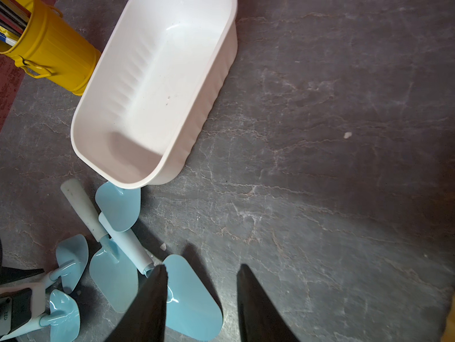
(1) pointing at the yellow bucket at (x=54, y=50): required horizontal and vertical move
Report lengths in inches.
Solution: 8.6in to the left and 4.2in up should do it.
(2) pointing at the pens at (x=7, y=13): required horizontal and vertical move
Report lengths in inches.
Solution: 9.2in to the left and 5.5in up should do it.
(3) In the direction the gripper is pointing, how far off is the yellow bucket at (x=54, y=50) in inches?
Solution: 10.3in forward.
